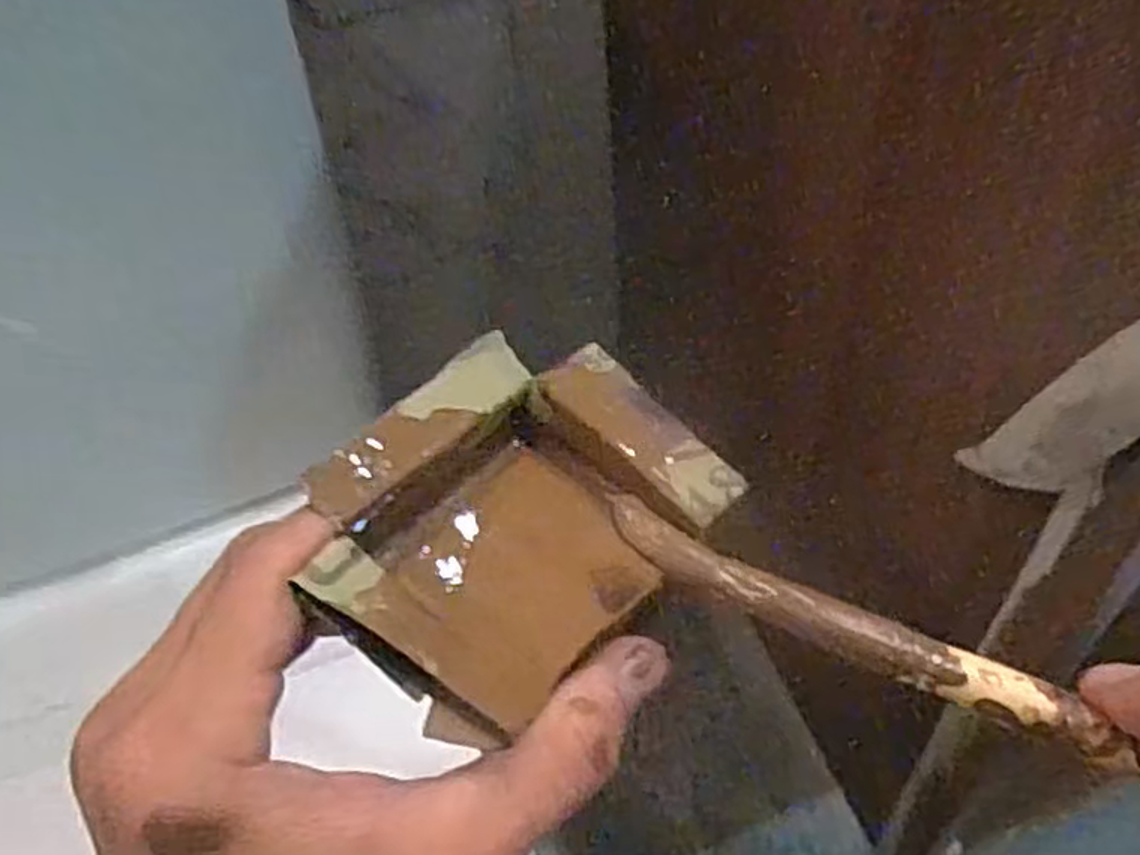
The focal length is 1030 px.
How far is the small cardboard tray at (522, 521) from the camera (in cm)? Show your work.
Edges: (630, 372), (370, 654)
True size ≈ 9.0 cm
Apparent size = sqrt((630 - 370)^2 + (654 - 372)^2) = 384 px
Depth = focal length * true size / apparent size = 1030 * 9.0 / 384 = 24.1 cm
